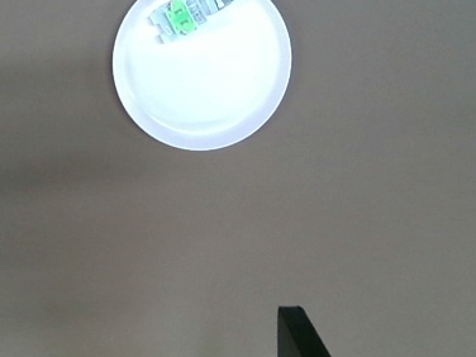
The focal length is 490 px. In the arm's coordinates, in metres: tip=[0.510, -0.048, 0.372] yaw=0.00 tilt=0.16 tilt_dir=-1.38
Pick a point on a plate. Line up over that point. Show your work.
Plate: at (201, 91)
Spot straight below the gripper: (141, 100)
Error right in the image ~ 0.064 m
Error up in the image ~ 0.007 m
Image right, in the arm's axes = (cos(yaw), sin(yaw)) = (cos(0.00), sin(0.00)) = (1.000, 0.000)
Image up, in the arm's axes = (-sin(yaw), cos(yaw)) = (0.000, 1.000)
Move = error right * image right + error up * image up = 0.064 * (1.000, 0.000) + 0.007 * (0.000, 1.000) = (0.064, 0.007) m
Goal = tip + move = (0.510, -0.048) + (0.064, 0.007) = (0.574, -0.041) m
Length of the move = sqrt(0.064**2 + 0.007**2) = 0.064 m
Lined up before the move (within 0.02 m)? 0.064 >= 0.02, so no
